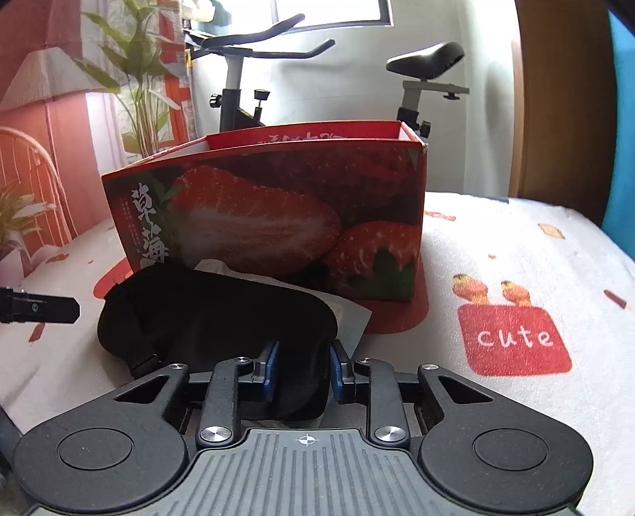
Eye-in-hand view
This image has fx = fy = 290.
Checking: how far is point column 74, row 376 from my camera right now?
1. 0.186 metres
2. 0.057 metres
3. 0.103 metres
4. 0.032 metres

1

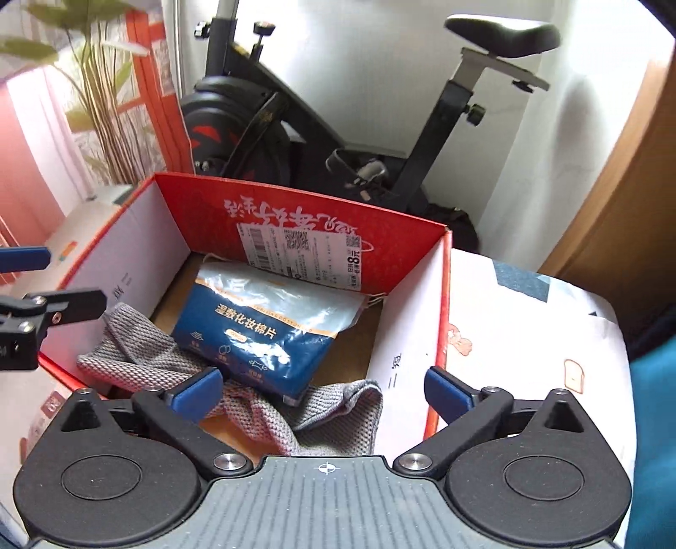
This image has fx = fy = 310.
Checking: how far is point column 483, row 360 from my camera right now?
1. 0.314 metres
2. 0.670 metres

1

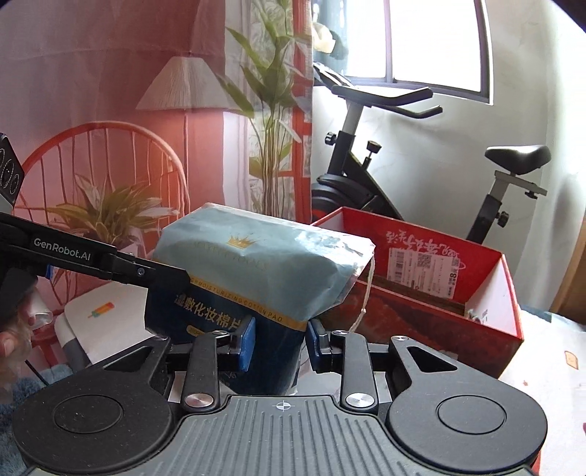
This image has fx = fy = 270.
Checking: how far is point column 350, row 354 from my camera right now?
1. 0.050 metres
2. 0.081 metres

2

